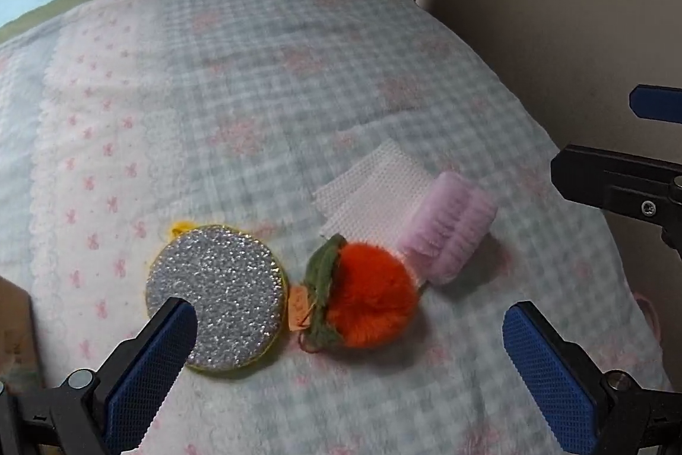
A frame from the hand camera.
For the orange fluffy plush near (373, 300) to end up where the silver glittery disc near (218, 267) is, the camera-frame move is 107 millimeters to the left, 12 millimeters up and 31 millimeters forward.
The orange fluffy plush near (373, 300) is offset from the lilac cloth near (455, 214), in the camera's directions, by 60 millimeters to the left, 50 millimeters down and 37 millimeters back.
